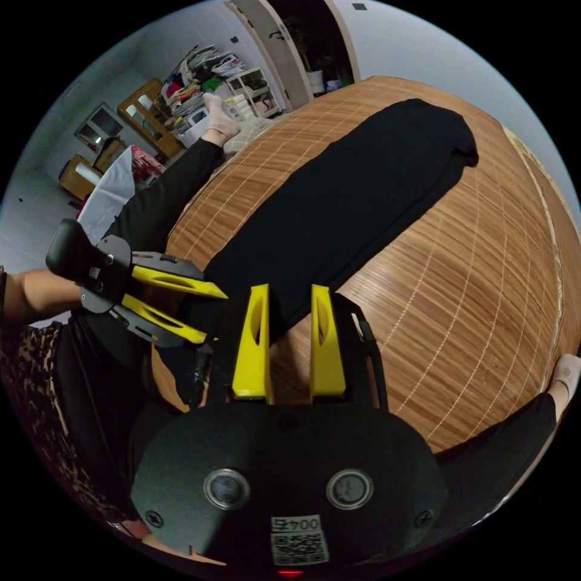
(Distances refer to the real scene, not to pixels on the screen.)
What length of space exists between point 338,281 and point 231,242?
0.173m

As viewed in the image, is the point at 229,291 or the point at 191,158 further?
the point at 191,158

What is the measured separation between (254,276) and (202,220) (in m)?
0.199

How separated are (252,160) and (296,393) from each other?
449mm

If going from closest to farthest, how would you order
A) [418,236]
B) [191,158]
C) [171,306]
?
[418,236], [171,306], [191,158]

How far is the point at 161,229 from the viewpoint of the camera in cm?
31.3

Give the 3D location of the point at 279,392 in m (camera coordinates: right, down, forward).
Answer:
(-0.014, 0.114, 0.182)

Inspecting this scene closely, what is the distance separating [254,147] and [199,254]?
0.305 meters

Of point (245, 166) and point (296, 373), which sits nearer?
point (296, 373)

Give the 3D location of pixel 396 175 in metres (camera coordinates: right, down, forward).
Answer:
(0.156, -0.180, 0.186)

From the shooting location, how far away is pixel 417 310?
0.513 feet

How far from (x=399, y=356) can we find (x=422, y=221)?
176mm

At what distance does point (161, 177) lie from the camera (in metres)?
0.332

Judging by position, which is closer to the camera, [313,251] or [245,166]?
[313,251]

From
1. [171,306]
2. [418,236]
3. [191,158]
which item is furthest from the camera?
[191,158]

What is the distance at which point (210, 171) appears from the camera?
407 mm

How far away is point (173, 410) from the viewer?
9.39 inches

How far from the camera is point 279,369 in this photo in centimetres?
18.8

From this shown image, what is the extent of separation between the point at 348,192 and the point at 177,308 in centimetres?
32.9

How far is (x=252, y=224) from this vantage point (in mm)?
242

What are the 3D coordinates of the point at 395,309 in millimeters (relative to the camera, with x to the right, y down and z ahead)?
(113, 15, 165)

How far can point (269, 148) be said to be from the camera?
303 millimetres

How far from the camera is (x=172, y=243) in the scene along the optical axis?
1.035 feet
